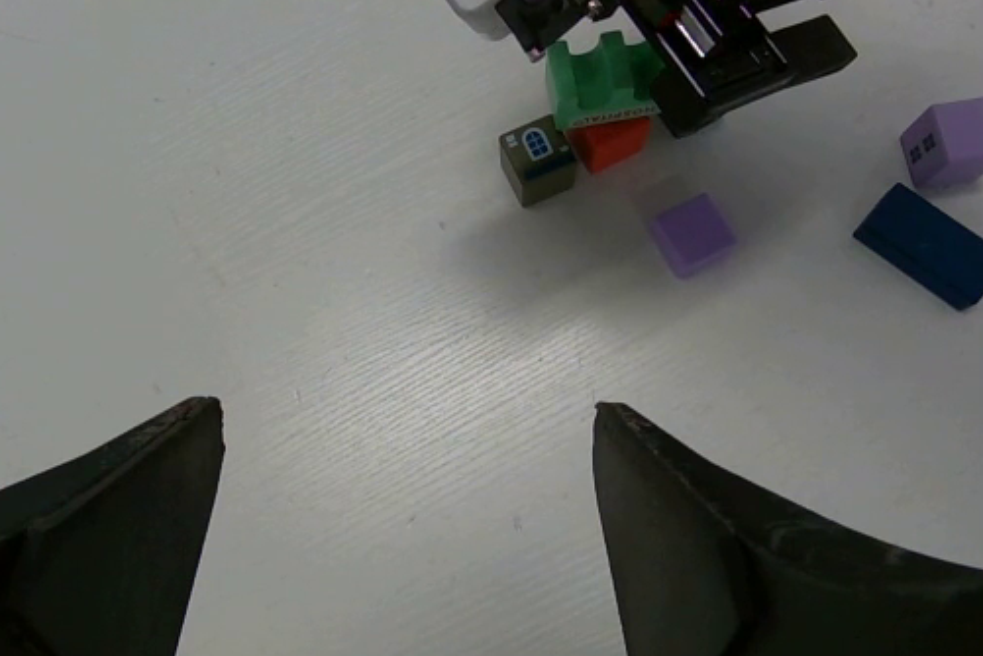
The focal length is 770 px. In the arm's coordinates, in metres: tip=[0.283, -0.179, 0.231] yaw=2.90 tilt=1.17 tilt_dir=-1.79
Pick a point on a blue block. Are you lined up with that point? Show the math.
Blue block: pixel (944, 256)
Spot straight below the gripper: (454, 498)
Gap right in the picture ~ 0.227 m
Gap up in the picture ~ 0.105 m
Picture right, in the arm's axes = (cos(yaw), sin(yaw)) = (cos(2.90), sin(2.90)) = (-0.971, 0.239)
Picture up, in the arm's axes = (-sin(yaw), cos(yaw)) = (-0.239, -0.971)
Move = gap right * picture right + gap up * picture up = 0.227 * (-0.971, 0.239) + 0.105 * (-0.239, -0.971) = (-0.246, -0.048) m
New position = tip + move = (0.283, -0.179) + (-0.246, -0.048) = (0.037, -0.227) m
Distance to move = sqrt((-0.246)**2 + (-0.048)**2) = 0.251 m
Lined up (within 0.02 m)? 0.251 >= 0.02, so no
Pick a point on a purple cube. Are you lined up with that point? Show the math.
Purple cube: pixel (958, 138)
Spot straight below the gripper: (454, 498)
Gap right in the picture ~ 0.233 m
Gap up in the picture ~ 0.155 m
Picture right, in the arm's axes = (cos(yaw), sin(yaw)) = (cos(2.90), sin(2.90)) = (-0.971, 0.239)
Picture up, in the arm's axes = (-sin(yaw), cos(yaw)) = (-0.239, -0.971)
Move = gap right * picture right + gap up * picture up = 0.233 * (-0.971, 0.239) + 0.155 * (-0.239, -0.971) = (-0.263, -0.095) m
New position = tip + move = (0.283, -0.179) + (-0.263, -0.095) = (0.020, -0.274) m
Distance to move = sqrt((-0.263)**2 + (-0.095)**2) = 0.280 m
Lined up (within 0.02 m)? 0.280 >= 0.02, so no
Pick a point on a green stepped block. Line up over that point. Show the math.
Green stepped block: pixel (599, 87)
Spot straight below the gripper: (454, 498)
Gap right in the picture ~ 0.069 m
Gap up in the picture ~ 0.178 m
Picture right, in the arm's axes = (cos(yaw), sin(yaw)) = (cos(2.90), sin(2.90)) = (-0.971, 0.239)
Picture up, in the arm's axes = (-sin(yaw), cos(yaw)) = (-0.239, -0.971)
Move = gap right * picture right + gap up * picture up = 0.069 * (-0.971, 0.239) + 0.178 * (-0.239, -0.971) = (-0.110, -0.156) m
New position = tip + move = (0.283, -0.179) + (-0.110, -0.156) = (0.173, -0.335) m
Distance to move = sqrt((-0.110)**2 + (-0.156)**2) = 0.191 m
Lined up before moving (within 0.02 m)? 0.191 >= 0.02, so no
